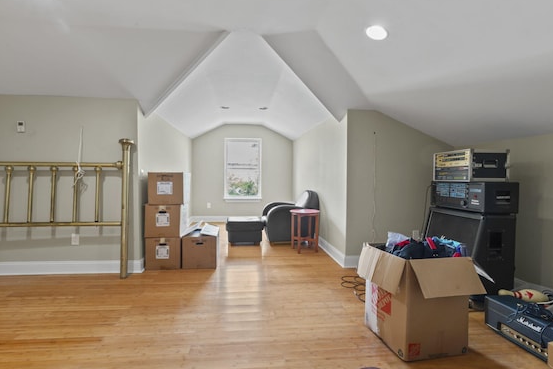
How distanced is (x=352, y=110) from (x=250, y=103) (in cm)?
192

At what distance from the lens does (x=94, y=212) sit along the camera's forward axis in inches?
121

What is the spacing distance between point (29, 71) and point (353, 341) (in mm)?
3716

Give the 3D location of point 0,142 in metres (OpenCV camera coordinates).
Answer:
(-3.00, -0.46, 2.98)

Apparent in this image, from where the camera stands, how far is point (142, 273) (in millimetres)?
3189

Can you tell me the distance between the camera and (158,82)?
2940 mm

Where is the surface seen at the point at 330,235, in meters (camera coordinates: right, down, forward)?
(0.76, 0.72, 4.03)

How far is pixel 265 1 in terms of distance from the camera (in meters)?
2.03

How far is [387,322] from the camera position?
6.11ft

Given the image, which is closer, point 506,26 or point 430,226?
point 506,26

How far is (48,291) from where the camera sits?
8.69ft

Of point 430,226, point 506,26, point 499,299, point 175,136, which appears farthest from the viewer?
point 175,136

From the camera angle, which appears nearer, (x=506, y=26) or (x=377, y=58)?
(x=506, y=26)

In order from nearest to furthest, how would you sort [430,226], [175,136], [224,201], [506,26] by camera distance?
[506,26] → [430,226] → [175,136] → [224,201]

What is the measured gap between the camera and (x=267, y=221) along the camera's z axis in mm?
4573

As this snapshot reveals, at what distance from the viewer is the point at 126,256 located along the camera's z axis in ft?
9.96

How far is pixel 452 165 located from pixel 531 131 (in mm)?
688

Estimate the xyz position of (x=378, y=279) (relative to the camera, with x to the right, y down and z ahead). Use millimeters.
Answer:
(654, 611, 1833)

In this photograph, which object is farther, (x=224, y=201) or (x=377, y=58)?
(x=224, y=201)

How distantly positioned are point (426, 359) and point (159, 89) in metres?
3.32

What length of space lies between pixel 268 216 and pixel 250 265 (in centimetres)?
120

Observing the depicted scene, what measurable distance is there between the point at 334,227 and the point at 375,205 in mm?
666

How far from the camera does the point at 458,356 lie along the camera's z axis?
178 cm
